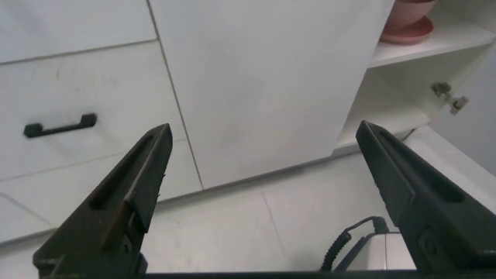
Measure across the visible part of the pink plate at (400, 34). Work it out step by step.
Actual size ≈ 12.3 cm
Opposite edges: (382, 40), (432, 26)
Size in pixels = sqrt((432 - 382)^2 + (40 - 26)^2) = 52 px
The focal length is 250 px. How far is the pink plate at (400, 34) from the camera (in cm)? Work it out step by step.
Depth = focal length * actual size / size in pixels = 250 * 12.3 / 52 = 59.1 cm
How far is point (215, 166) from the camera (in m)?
0.598
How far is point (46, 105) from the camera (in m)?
0.361
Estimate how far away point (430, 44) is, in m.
0.572
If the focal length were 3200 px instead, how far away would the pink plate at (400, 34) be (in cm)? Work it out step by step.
Depth = focal length * actual size / size in pixels = 3200 * 12.3 / 52 = 756.9 cm
